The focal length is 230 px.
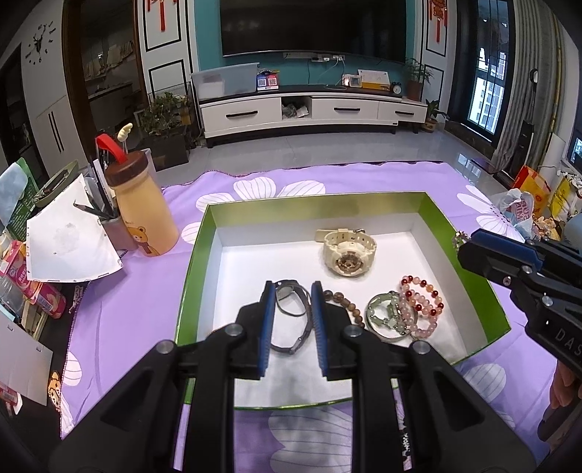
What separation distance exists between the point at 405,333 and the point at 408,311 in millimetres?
24

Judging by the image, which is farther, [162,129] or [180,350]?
[162,129]

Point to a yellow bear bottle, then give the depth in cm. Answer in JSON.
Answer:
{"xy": [144, 209], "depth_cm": 24.2}

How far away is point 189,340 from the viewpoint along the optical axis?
0.505 ft

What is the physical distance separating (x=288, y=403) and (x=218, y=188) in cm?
36.0

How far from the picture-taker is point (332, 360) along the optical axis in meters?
0.070

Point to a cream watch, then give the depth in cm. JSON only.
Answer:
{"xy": [348, 251], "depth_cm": 23.5}

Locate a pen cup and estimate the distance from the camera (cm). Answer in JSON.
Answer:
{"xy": [115, 228], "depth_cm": 25.4}

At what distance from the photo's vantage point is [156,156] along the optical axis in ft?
4.496

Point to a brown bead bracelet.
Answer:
[347,305]

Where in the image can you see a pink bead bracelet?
(420, 299)

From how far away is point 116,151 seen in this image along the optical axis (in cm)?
20.2

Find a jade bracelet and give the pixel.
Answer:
(387, 315)

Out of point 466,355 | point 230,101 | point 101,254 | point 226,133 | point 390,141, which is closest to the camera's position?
point 466,355

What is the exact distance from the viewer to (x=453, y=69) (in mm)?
1554

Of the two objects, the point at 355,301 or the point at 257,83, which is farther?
the point at 257,83

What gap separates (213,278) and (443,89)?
9.661ft

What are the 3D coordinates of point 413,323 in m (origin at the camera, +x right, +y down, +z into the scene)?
(0.124, 0.090, 0.194)

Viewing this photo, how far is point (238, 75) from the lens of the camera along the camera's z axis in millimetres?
1274

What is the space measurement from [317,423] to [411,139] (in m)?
2.270

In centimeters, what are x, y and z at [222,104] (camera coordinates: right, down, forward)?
(-49.4, -94.7, 137.9)

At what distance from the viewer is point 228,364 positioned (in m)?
0.065

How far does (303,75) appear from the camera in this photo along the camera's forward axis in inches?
62.84
